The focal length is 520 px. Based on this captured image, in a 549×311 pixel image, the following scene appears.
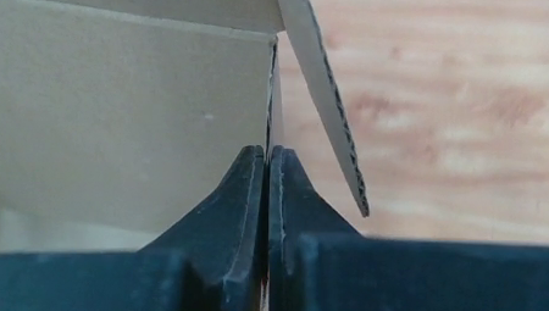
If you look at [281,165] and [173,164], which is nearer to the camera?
[281,165]

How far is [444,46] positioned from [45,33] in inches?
13.84

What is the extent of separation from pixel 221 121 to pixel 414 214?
0.246 meters

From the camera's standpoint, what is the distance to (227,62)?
166 millimetres

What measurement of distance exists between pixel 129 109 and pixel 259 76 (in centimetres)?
6.5

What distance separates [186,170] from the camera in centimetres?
24.4

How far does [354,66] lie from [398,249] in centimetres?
42.1

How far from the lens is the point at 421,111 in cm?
42.6

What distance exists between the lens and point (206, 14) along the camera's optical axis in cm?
15.0

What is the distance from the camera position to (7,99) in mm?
218

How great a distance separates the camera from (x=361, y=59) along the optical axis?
0.446 meters

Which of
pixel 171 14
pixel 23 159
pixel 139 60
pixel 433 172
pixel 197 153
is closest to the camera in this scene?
pixel 171 14

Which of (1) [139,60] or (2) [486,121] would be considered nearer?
(1) [139,60]

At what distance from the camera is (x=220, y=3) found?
0.144 metres

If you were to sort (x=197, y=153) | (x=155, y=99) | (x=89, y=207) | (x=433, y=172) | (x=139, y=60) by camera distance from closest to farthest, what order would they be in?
(x=139, y=60)
(x=155, y=99)
(x=197, y=153)
(x=89, y=207)
(x=433, y=172)

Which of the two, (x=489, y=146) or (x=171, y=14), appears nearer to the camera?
(x=171, y=14)

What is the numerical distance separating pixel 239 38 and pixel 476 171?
0.998 ft

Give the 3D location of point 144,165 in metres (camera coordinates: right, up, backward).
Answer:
(-0.062, -0.004, -0.249)

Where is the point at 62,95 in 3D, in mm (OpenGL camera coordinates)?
(-85, 24, -207)

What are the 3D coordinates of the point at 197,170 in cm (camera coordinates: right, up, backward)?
(-3.6, -0.6, -24.1)

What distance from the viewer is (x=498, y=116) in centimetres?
41.7

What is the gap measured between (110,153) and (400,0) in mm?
317

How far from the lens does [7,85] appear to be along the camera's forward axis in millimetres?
208
